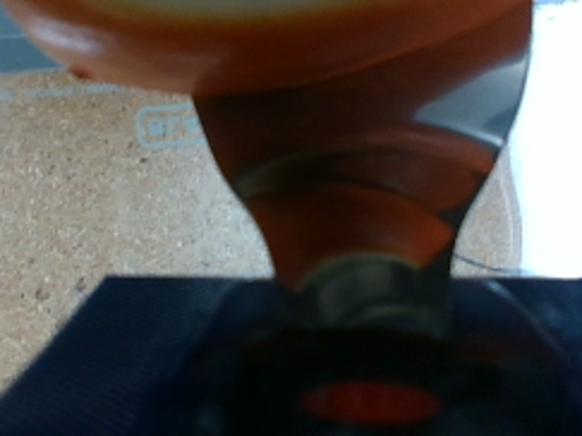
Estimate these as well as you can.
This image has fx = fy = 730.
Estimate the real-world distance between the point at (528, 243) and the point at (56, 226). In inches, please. 7.1 inches.
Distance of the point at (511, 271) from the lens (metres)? 0.295 metres.
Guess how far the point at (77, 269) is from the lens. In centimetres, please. 25.8 centimetres.
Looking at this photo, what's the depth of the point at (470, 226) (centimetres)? 28.6 centimetres.
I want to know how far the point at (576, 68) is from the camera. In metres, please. 0.280 metres.
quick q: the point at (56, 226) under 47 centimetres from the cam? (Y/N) Y.
